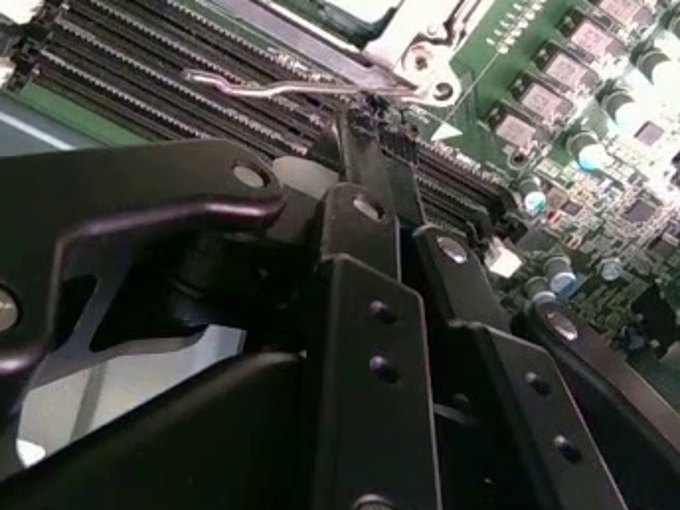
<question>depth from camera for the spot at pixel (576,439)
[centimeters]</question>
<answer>8.9 centimeters</answer>
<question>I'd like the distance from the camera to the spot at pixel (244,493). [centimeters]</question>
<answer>7.1 centimeters</answer>
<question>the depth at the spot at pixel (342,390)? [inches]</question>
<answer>3.1 inches</answer>
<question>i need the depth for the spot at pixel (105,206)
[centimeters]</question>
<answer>9.0 centimeters</answer>
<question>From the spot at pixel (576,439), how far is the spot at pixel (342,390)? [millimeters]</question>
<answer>29 millimeters</answer>
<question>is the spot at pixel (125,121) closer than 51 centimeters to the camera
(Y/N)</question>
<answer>Y</answer>
